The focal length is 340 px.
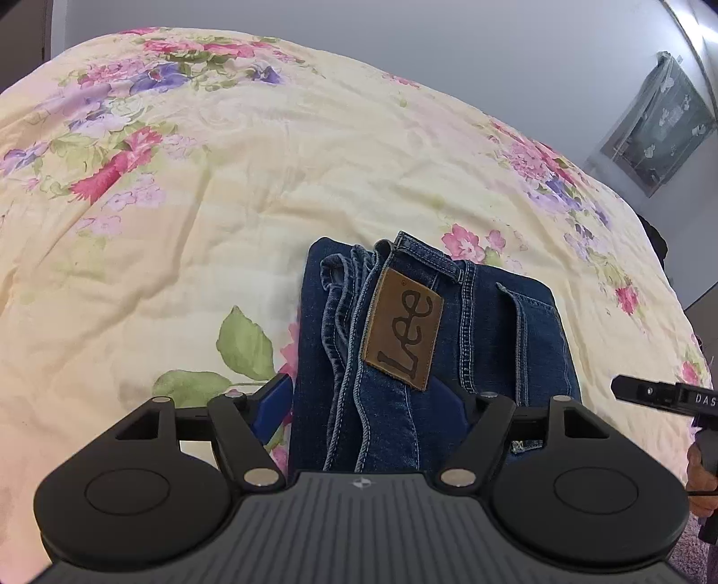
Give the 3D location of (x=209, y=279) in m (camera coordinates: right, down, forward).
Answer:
(-0.110, -0.015, 0.228)

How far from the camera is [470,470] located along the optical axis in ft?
0.20

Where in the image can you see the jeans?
(430, 324)

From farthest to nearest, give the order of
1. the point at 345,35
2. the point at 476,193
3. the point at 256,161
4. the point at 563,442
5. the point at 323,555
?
the point at 345,35 → the point at 476,193 → the point at 256,161 → the point at 563,442 → the point at 323,555

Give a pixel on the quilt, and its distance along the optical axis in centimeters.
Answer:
[225,189], 27.1 centimeters

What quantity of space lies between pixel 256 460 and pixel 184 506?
21 millimetres

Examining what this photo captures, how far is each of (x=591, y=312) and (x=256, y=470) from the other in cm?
49.8

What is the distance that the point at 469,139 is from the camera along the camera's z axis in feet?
1.85

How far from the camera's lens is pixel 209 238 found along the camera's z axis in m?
0.24

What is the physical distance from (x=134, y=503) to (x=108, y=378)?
0.15 meters

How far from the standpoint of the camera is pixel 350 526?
47mm

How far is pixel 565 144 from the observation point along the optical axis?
177.5 centimetres

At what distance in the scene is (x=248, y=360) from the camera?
21.0 centimetres

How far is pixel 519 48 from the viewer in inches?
50.92

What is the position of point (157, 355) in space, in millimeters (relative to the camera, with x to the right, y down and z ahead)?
(-127, 35, 180)

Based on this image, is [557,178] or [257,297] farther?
[557,178]

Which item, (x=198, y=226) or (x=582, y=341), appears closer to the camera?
(x=198, y=226)

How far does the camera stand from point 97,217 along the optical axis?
8.04 inches

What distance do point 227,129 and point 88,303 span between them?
0.24 metres
